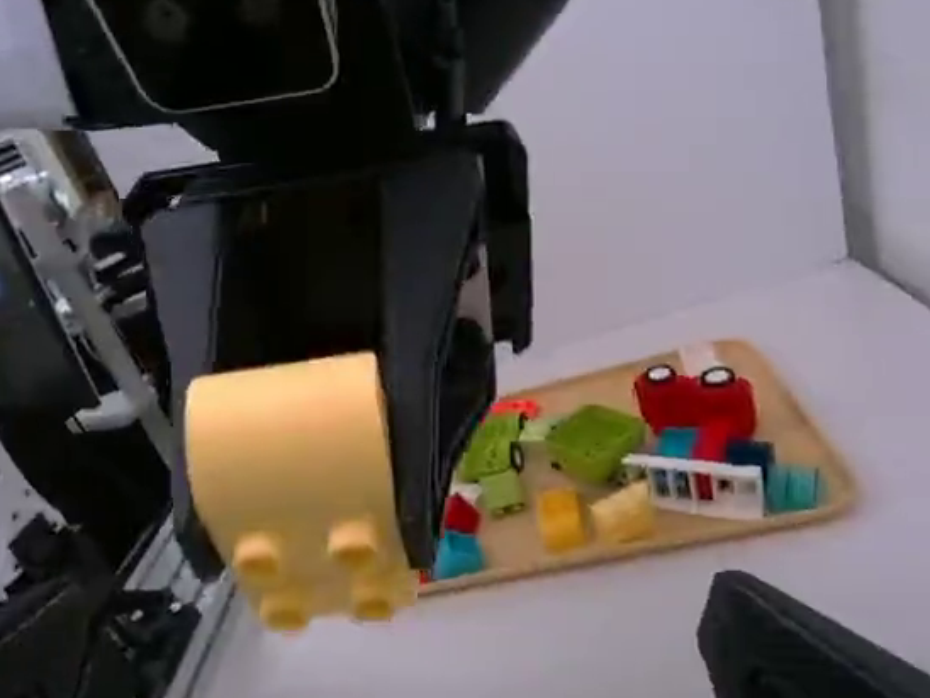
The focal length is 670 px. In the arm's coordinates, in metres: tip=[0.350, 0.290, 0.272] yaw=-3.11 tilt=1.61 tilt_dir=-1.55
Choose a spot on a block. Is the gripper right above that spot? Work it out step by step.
Block: at (301, 472)
Going straight down, the gripper lands: below the image
Gap right in the image ≈ -0.009 m
Gap up in the image ≈ 0.016 m
Image right, in the arm's axes = (cos(yaw), sin(yaw)) = (cos(-3.11), sin(-3.11)) = (-1.000, -0.032)
Image up, in the arm's axes = (-sin(yaw), cos(yaw)) = (0.032, -1.000)
Move = gap right · image right + gap up · image up = -0.009 · (-1.000, -0.032) + 0.016 · (0.032, -1.000) = (0.010, -0.016) m
Target = tip + move = (0.350, 0.290) + (0.010, -0.016) = (0.360, 0.274) m
Distance to move = √(0.010² + (-0.016)²) = 0.019 m
Lined up (within 0.02 m)? 0.019 < 0.02, so yes
